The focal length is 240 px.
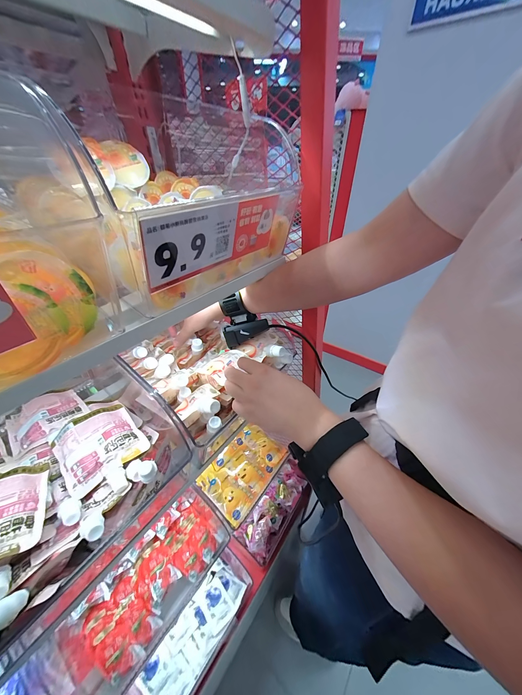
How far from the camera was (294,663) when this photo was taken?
758 mm

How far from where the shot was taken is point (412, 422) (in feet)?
0.623

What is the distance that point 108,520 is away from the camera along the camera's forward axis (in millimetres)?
270

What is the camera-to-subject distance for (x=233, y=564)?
610 mm

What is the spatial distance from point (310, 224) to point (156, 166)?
1.093 feet

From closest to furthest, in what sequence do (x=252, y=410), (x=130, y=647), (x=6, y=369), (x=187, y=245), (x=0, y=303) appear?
1. (x=0, y=303)
2. (x=6, y=369)
3. (x=187, y=245)
4. (x=252, y=410)
5. (x=130, y=647)

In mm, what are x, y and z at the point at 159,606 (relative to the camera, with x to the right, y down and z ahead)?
(-178, 449, 418)

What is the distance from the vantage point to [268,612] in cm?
85.1

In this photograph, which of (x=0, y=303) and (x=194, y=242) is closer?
(x=0, y=303)

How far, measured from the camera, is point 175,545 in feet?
1.489

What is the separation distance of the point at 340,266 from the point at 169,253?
7.72 inches

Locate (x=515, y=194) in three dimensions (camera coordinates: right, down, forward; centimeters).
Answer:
(17.6, -10.7, 16.8)

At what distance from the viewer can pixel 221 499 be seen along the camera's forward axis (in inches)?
20.84

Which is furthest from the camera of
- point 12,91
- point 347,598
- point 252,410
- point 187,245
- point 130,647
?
point 12,91

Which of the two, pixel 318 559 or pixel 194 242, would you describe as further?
pixel 318 559

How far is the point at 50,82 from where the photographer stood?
1.431 ft

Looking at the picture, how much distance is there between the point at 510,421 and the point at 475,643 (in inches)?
5.43

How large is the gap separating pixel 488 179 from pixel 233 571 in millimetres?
841

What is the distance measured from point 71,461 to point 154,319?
0.218 meters

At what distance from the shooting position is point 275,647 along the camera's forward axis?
784 millimetres

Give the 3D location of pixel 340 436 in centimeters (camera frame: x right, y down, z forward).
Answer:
(7.4, 8.3, 22.7)

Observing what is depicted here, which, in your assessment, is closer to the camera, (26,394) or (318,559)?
(26,394)

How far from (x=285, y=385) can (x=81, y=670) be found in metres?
0.543
